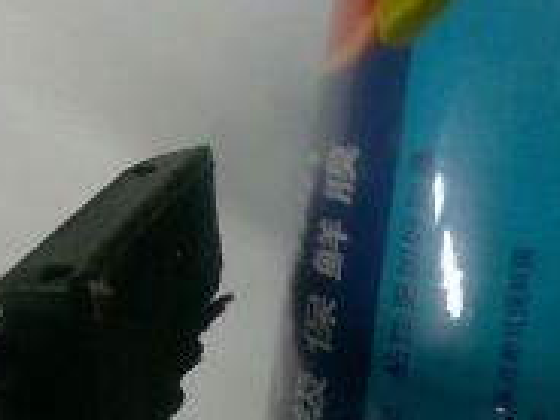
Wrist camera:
Q: Say the depth of the point at (558, 308). Answer in a sentence.
A: Measured from the camera, the point at (558, 308) is 6 centimeters away.
Q: Checking: how far is the food wrap roll seen at (525, 217) from my camera right now? Answer in a sentence.
A: The food wrap roll seen at (525, 217) sits 6 centimeters from the camera.
Q: How far would I have to move to get from the point at (424, 284) to the point at (168, 178) in a straight line? Answer in a sentence.
A: The real-world distance between the point at (424, 284) and the point at (168, 178) is approximately 4 centimeters.
